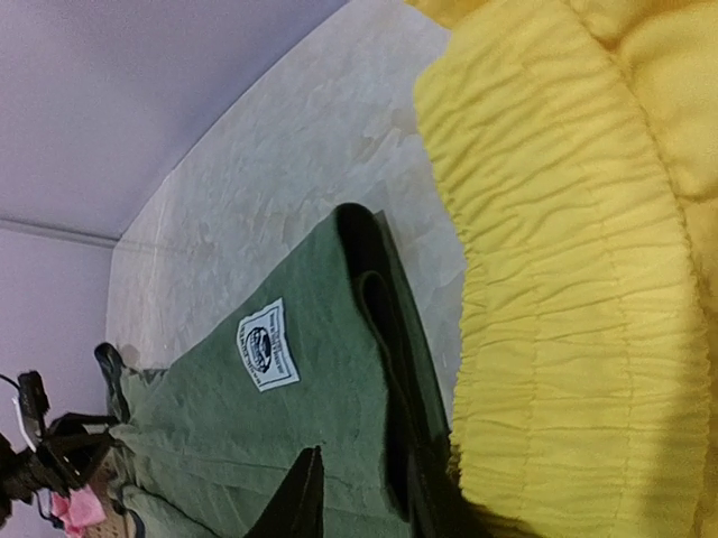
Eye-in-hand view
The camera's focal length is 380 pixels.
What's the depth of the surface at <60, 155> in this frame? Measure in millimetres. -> 390 mm
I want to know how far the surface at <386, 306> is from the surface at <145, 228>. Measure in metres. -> 0.471 m
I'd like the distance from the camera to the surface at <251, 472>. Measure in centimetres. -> 18.1 cm
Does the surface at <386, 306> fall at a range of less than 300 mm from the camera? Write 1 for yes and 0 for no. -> 1
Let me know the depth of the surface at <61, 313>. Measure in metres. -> 0.657 m
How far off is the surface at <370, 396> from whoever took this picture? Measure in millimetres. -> 123 mm
